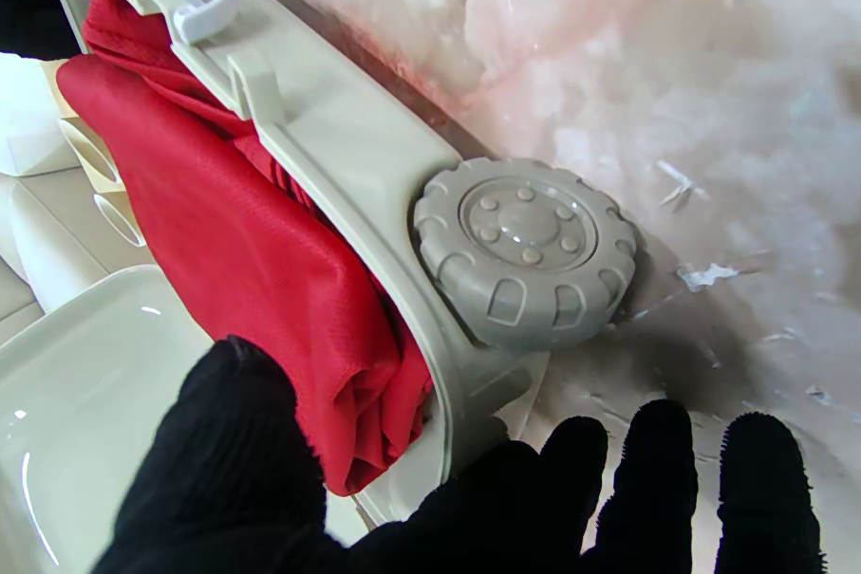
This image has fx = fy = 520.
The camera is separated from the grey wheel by 11.8 centimeters.
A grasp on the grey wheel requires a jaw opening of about 5.1 centimeters.
